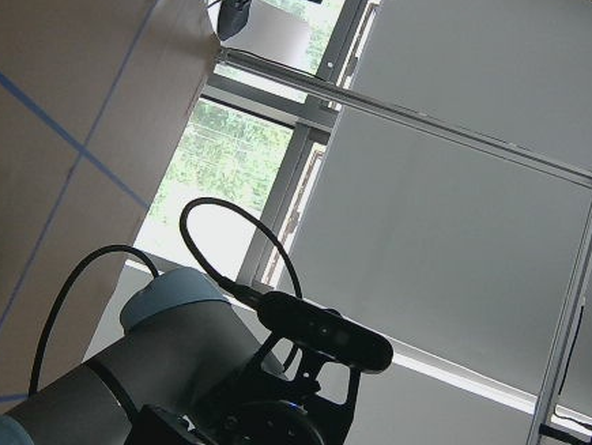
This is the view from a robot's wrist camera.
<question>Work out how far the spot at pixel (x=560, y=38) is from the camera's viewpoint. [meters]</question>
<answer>About 2.65 meters.</answer>
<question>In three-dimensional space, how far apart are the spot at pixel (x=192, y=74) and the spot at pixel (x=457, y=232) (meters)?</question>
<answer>About 1.54 meters.</answer>
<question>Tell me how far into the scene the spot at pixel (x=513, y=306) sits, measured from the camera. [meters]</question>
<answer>About 2.49 meters.</answer>
